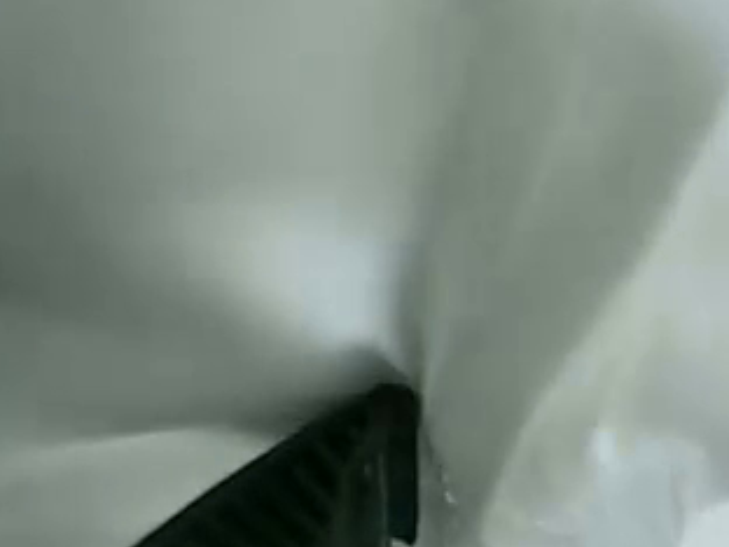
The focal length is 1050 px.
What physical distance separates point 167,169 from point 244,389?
0.031 metres

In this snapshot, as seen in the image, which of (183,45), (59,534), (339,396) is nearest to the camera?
(183,45)

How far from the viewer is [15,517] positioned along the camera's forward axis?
15.3 cm

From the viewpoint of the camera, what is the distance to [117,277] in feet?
0.393

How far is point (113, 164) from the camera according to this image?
110 mm

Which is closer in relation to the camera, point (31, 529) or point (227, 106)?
point (227, 106)

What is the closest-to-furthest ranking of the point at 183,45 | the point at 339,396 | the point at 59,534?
the point at 183,45 < the point at 339,396 < the point at 59,534

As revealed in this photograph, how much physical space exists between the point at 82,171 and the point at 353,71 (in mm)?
31

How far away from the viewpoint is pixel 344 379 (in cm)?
12.5

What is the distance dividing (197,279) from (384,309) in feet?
0.069

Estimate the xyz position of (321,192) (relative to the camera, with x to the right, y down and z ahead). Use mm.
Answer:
(-5, -9, 112)

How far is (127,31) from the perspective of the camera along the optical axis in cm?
10.1

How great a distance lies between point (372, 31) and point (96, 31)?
26mm

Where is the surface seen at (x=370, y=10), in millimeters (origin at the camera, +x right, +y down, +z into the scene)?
(1, -24, 99)

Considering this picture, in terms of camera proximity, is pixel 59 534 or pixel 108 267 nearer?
pixel 108 267

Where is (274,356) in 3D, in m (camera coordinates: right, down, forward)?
(-0.010, 0.010, 0.125)

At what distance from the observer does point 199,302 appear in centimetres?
12.0

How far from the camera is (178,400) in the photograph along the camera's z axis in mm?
132

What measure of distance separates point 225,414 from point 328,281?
0.025m

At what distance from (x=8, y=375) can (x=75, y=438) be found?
0.040 feet

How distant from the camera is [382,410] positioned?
0.124m

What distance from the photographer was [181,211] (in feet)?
0.371

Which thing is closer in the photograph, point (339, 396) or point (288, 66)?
point (288, 66)
